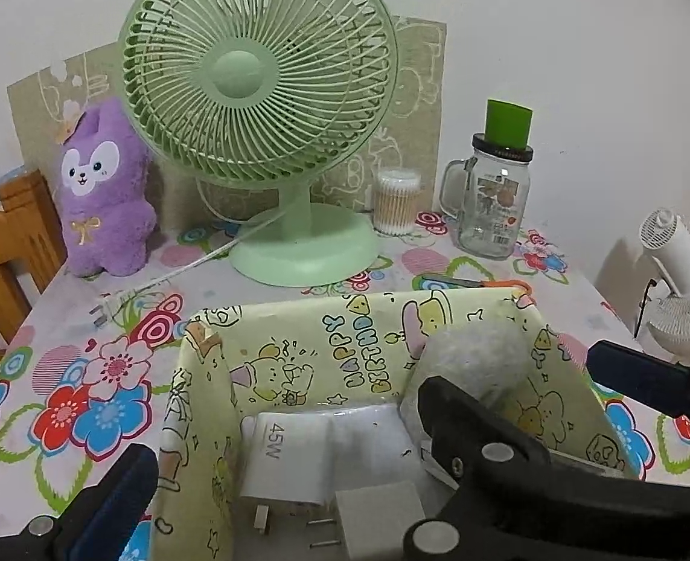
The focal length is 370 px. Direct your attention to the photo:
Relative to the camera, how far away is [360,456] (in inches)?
8.38

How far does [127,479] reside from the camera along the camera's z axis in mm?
75

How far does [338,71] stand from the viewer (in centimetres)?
22.9

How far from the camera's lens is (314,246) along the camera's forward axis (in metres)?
0.40

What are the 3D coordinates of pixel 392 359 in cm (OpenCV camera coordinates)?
(2.8, 4.6, 21.6)

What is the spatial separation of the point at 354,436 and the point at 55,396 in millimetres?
261

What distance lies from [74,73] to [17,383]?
0.39m

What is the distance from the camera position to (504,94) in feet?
1.51

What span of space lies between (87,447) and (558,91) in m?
0.72

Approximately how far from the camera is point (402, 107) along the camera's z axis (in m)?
0.46

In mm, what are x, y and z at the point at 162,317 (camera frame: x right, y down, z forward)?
(-176, 32, 327)

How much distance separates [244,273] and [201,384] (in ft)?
0.76

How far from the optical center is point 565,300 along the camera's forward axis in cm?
37.3

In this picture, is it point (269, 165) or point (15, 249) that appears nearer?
point (269, 165)

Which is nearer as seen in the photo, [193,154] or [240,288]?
[193,154]

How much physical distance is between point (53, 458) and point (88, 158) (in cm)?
32.8

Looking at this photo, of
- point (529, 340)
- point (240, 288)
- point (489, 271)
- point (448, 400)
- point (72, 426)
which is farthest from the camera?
point (489, 271)

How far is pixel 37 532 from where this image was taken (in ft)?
0.15

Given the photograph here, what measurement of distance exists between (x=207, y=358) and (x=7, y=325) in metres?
0.61

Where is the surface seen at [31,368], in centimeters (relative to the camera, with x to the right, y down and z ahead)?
(-31.0, 7.3, 26.4)

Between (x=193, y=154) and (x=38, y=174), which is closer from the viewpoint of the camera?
(x=193, y=154)

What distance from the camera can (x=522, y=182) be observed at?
383 mm

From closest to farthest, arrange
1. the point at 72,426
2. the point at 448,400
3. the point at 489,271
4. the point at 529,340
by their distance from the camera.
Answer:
the point at 448,400 < the point at 529,340 < the point at 72,426 < the point at 489,271
